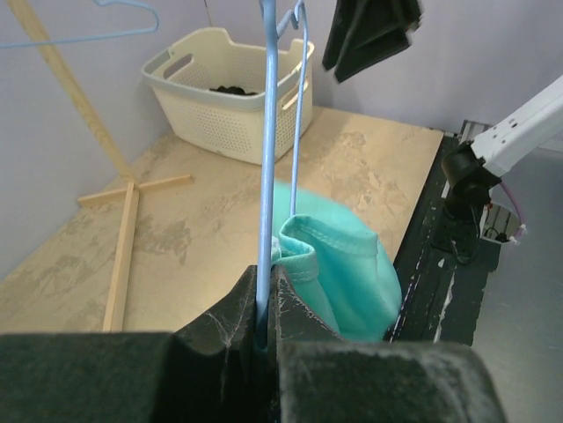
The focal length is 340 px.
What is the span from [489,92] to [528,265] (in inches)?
15.95

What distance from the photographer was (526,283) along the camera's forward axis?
0.559m

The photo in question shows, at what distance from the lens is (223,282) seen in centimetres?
63.6

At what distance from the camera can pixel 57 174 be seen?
2.451 ft

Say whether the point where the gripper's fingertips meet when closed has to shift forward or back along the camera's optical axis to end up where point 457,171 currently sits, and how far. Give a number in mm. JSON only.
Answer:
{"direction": "forward", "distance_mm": 417}

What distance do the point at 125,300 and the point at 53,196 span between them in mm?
322

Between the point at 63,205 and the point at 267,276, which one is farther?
the point at 63,205

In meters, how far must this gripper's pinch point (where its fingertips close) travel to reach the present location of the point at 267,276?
0.030

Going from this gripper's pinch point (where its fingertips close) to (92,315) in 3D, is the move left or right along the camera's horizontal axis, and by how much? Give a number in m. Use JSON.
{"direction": "left", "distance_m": 0.347}

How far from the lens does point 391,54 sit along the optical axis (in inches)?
13.97

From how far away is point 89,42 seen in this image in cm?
72.8

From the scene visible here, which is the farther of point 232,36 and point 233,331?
point 232,36

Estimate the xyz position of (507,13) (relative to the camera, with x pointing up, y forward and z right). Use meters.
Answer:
(0.381, 0.644, 0.421)

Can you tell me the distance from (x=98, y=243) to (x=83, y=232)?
6.2 centimetres

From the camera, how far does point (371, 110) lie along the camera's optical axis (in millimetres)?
944

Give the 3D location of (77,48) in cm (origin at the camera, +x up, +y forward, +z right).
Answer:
(35.0, 71.1, -43.8)

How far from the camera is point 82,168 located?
31.13 inches

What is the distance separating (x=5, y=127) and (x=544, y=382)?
989 mm

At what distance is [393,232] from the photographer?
663 mm

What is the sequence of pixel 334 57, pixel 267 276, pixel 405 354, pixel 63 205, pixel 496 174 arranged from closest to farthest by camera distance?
1. pixel 405 354
2. pixel 267 276
3. pixel 334 57
4. pixel 496 174
5. pixel 63 205

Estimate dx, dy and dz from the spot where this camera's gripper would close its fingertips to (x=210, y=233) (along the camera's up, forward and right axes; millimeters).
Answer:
(-16, 565, -149)

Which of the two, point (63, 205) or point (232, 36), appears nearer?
point (63, 205)

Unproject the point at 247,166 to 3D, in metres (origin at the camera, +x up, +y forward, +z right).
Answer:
(0.117, 0.834, -0.093)

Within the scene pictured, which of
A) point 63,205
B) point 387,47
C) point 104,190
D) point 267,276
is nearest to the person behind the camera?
point 267,276

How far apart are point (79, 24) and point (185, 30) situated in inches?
11.73

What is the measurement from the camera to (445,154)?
0.790 m

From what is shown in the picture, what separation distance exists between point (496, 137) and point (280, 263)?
1.688 feet
